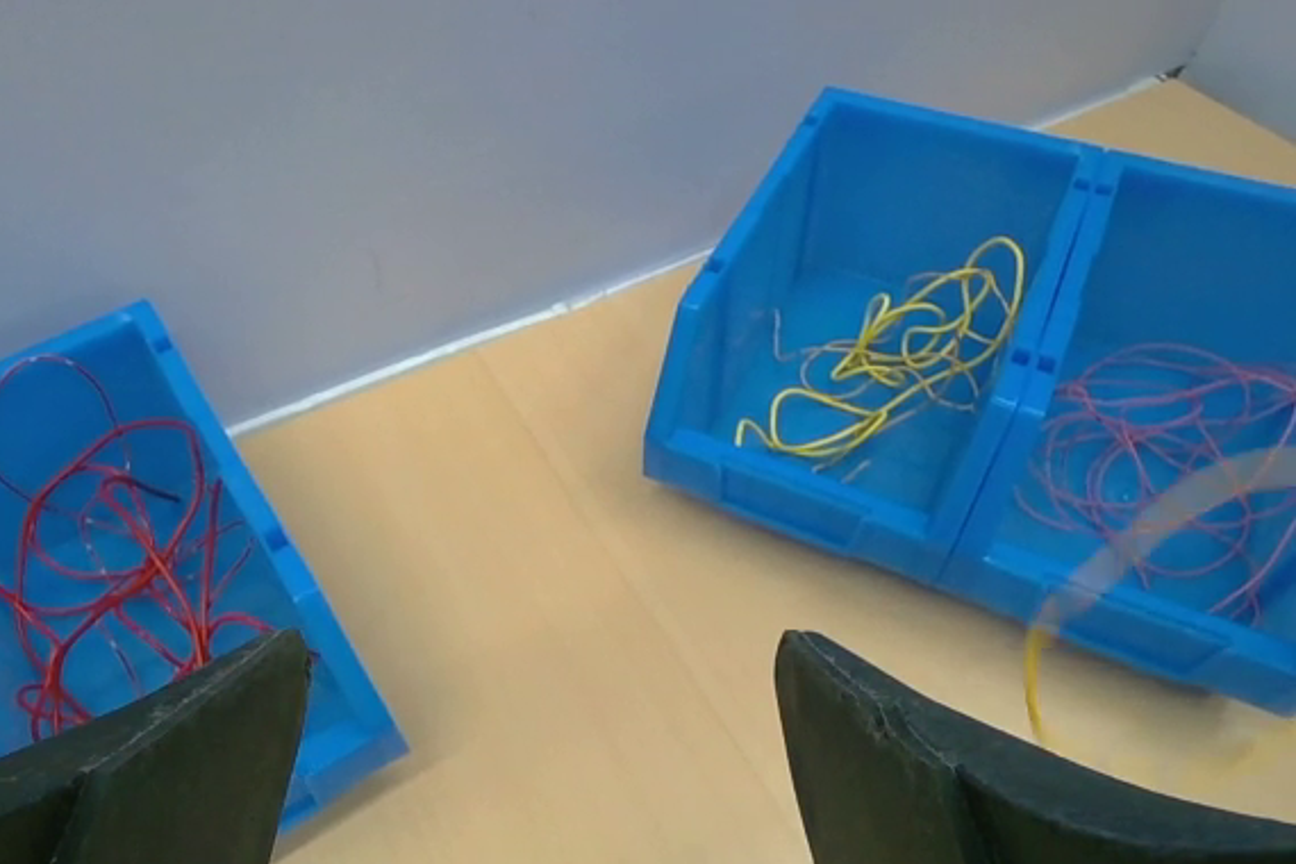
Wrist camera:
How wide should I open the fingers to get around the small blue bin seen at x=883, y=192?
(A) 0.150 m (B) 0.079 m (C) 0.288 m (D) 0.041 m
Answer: (A)
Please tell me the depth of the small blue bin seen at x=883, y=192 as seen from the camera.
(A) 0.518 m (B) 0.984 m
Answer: (A)
